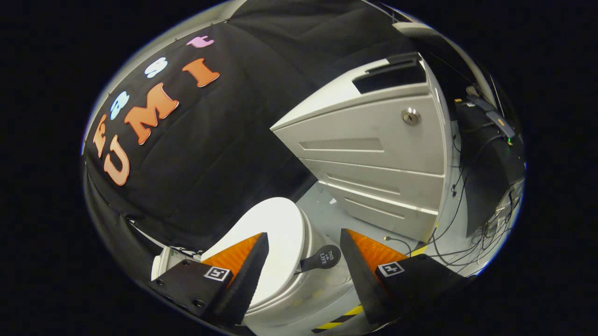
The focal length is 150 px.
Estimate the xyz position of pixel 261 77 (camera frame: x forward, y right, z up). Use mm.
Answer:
(905, -315, 840)

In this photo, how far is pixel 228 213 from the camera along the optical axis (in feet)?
3.73

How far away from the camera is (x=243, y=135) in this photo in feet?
3.30

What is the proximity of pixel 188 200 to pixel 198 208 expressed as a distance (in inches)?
4.43

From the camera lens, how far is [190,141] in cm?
81.2

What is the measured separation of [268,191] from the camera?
4.165 feet

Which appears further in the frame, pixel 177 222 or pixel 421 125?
pixel 177 222

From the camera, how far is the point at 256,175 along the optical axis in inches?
45.84

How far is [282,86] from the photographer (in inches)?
39.64

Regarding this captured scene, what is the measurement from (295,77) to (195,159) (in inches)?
41.42

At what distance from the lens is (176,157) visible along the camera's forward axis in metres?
0.78

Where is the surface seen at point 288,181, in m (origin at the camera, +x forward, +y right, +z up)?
(1.340, -0.129, -0.073)

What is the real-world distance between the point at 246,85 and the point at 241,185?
0.88 meters

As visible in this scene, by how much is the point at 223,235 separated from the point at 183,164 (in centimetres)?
81.3

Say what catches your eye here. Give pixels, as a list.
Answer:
- drawer cabinet (373, 154)
- floor (327, 214)
- toilet lid (275, 242)

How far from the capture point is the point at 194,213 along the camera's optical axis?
977 mm

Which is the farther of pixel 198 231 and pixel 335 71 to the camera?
pixel 198 231

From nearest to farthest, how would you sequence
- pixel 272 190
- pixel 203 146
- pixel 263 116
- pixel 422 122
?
pixel 422 122 → pixel 203 146 → pixel 263 116 → pixel 272 190
